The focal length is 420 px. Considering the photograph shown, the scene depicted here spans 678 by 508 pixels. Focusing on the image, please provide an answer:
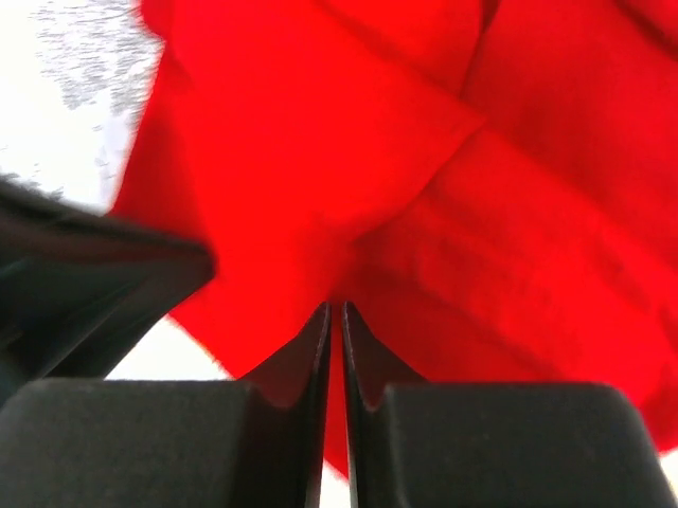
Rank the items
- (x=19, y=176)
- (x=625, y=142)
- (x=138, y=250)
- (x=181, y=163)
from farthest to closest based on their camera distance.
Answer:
1. (x=19, y=176)
2. (x=181, y=163)
3. (x=138, y=250)
4. (x=625, y=142)

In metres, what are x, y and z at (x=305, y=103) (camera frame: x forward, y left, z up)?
(0.136, 0.011, 0.051)

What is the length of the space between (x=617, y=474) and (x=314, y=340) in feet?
0.263

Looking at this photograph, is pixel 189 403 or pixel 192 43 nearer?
pixel 189 403

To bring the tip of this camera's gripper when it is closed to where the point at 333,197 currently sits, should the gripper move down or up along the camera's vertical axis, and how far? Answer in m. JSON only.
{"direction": "up", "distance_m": 0.040}

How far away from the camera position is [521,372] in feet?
0.440

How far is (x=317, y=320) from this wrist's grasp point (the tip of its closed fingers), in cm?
2.7

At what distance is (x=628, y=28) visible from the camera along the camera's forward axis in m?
0.108

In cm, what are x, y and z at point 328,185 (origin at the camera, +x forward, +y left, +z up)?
(14.0, 0.4, 2.5)

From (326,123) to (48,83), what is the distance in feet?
0.496

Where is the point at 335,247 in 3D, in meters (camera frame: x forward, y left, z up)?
(0.150, 0.001, 0.004)

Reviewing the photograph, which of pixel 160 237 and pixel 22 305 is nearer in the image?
pixel 22 305

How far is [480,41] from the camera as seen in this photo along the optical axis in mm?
117

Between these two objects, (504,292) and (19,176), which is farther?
(19,176)

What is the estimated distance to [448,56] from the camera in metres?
0.119

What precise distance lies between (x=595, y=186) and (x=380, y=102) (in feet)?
0.219

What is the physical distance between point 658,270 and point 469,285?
2.07 inches

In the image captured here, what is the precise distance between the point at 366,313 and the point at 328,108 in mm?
71

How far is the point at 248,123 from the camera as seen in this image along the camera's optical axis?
151mm

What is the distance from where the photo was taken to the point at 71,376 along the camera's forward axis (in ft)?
0.448

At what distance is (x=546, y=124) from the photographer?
0.390 ft

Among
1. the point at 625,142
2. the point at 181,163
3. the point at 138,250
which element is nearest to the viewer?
the point at 625,142

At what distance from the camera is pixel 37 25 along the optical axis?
18.5 centimetres

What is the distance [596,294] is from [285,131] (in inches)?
4.36

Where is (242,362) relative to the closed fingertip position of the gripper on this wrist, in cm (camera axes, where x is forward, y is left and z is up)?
(3.5, 4.2, -2.7)

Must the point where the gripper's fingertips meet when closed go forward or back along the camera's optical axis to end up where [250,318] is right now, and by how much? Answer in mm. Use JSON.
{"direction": "forward", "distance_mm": 27}

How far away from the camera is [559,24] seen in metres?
0.111
